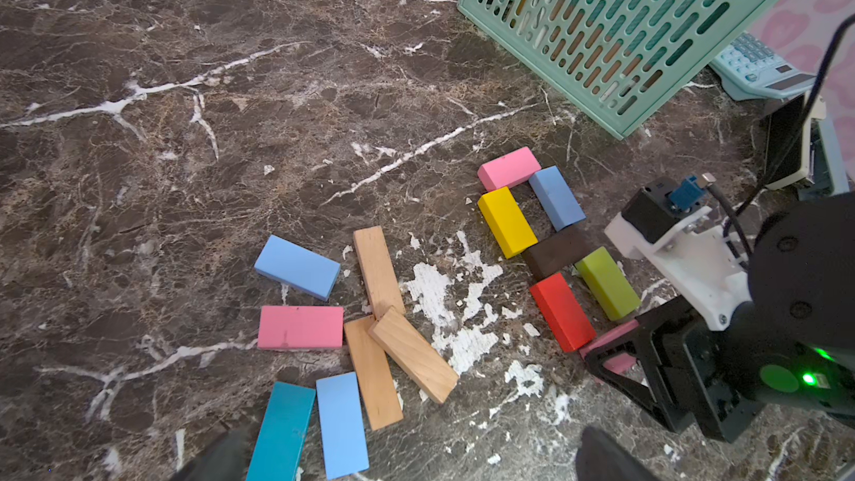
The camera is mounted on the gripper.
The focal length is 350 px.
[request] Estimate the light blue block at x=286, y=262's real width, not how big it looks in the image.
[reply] 3.0 cm
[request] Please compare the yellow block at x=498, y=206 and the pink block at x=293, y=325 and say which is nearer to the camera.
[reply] The pink block
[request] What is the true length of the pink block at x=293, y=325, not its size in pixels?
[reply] 6.0 cm
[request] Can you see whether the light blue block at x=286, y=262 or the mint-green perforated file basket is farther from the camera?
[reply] The mint-green perforated file basket
